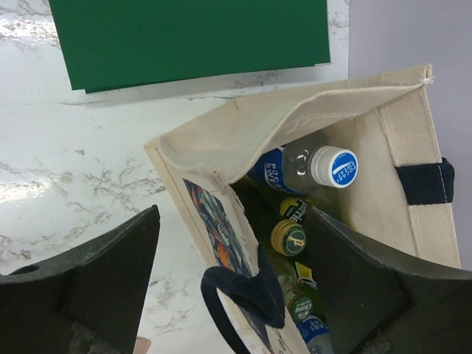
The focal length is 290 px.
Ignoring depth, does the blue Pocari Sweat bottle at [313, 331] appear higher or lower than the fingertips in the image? lower
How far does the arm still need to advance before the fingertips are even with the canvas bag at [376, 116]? 2.9 in
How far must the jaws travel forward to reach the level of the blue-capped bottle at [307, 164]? 3.1 in
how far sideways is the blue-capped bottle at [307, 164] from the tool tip 2.4 in to the right
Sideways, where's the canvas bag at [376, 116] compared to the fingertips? 3.8 in to the right
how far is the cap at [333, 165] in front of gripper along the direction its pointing 2.4 in
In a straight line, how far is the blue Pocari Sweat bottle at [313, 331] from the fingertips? 8.5 in
